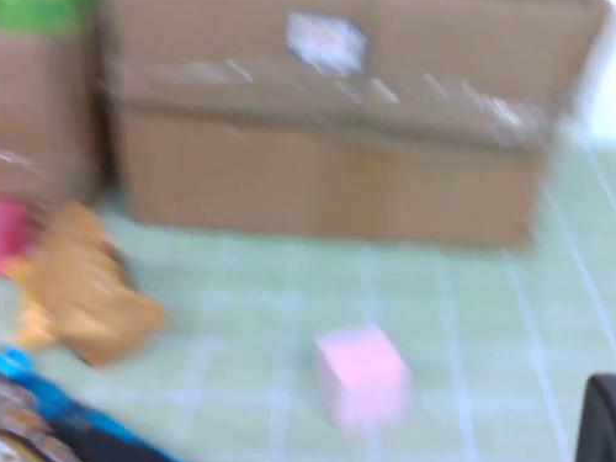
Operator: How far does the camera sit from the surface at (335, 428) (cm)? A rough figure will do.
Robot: 38cm
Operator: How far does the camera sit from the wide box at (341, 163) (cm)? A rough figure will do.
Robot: 49cm
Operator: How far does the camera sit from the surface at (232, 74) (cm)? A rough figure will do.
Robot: 45cm
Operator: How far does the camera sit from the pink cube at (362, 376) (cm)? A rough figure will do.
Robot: 37cm
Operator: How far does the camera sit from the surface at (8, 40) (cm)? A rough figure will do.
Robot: 43cm
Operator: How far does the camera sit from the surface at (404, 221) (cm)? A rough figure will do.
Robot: 51cm
